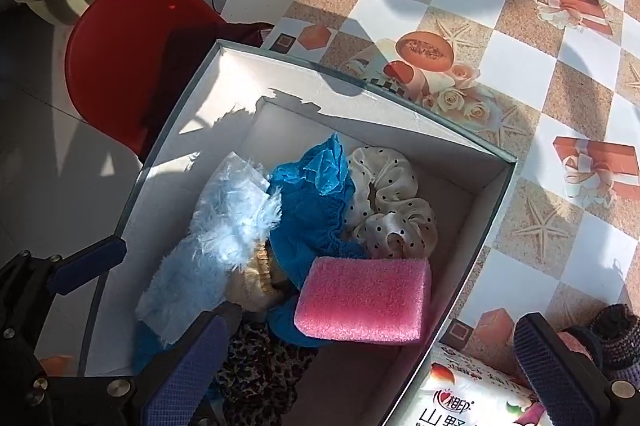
What's the camera's distance to the pink sponge located at (368,301)?
1: 33 cm
2: 17 cm
3: 8 cm
=> 2: 17 cm
Which would the camera see as farther away: the light blue fluffy cloth located at (233,217) or the red stool located at (142,36)?
1: the red stool
2: the light blue fluffy cloth
=> 1: the red stool
The pink sponge located at (368,301) — how long is it?
1: 7 cm
2: 2 cm
3: 4 cm
4: 1 cm
=> 1: 7 cm
